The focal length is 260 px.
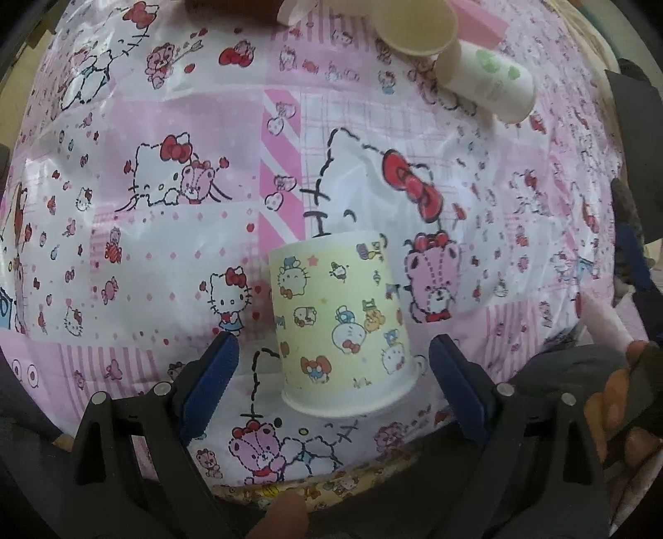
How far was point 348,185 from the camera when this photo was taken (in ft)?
0.51

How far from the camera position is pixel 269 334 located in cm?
14.2

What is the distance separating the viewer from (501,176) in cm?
19.9

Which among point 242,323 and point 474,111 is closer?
point 242,323

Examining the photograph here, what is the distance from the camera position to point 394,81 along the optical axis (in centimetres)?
16.6

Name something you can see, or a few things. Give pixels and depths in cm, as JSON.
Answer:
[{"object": "pink cartoon bedspread", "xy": [174, 232], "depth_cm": 12.7}, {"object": "paper cup", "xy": [342, 328], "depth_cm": 9.6}]

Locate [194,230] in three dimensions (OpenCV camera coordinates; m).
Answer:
(-0.080, -0.020, 0.131)

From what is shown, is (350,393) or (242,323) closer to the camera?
(350,393)

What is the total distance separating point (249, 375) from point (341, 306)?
0.09 meters

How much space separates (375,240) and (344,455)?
0.17m

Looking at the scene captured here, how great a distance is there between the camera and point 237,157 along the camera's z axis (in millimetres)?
142

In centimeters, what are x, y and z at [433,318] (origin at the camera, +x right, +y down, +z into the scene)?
(6.9, 3.7, 16.5)

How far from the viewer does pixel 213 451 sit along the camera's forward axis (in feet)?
0.43

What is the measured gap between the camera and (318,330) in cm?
9.8

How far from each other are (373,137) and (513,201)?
0.516 feet

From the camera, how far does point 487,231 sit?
0.612 feet

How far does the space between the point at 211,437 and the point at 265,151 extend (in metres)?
0.20

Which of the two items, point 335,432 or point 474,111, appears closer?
point 335,432
